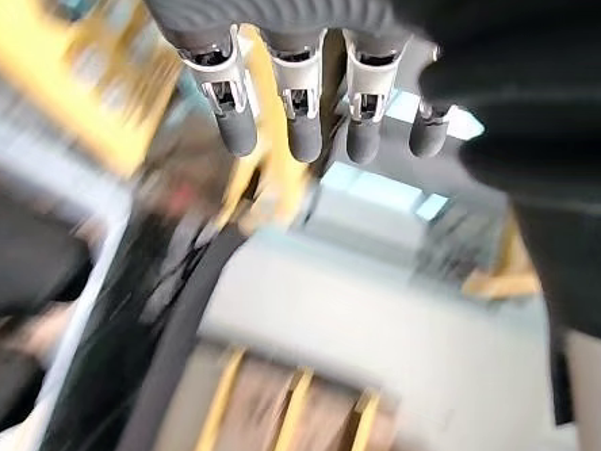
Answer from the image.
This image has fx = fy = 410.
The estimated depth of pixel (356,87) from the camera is 13.9 cm.
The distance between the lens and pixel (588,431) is 5.6 cm.
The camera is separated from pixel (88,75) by 85.9 cm.
